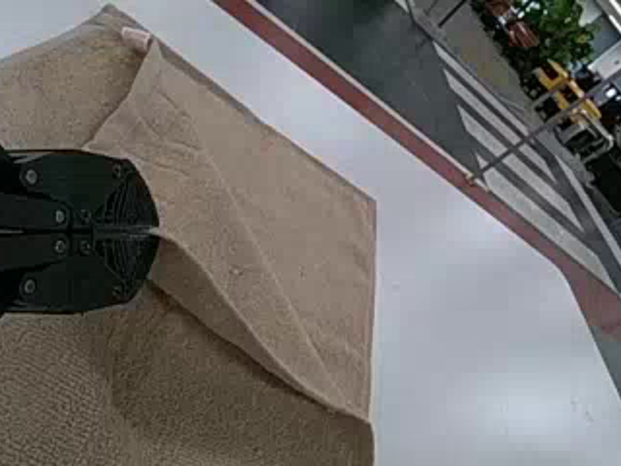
- If you measured straight from point (179, 70) to point (356, 37) with a ruler, what would you get? Tell me briefly.
- Somewhere around 379.5 cm.
- i need the depth for point (484, 202)
Tell me briefly.
- Roughly 344.3 cm.
- Quick one: point (167, 78) or point (540, 224), which is farther out from the camera? Tell me briefly.
- The farther one is point (540, 224).
- Judging from the image, how far is point (334, 253) from point (167, 78)? Tell me briefly.
- Roughly 21.2 cm in a straight line.
- Tell me how much more distant point (356, 37) is than point (179, 70). Tell me briefly.
- My estimate is 339.7 cm.
- Please tell me the depth of point (334, 253) as seen from the camera. Tell me briefly.
- That's 38.7 cm.
- depth from camera for point (455, 350)
Tell me briefly.
- About 43.3 cm.
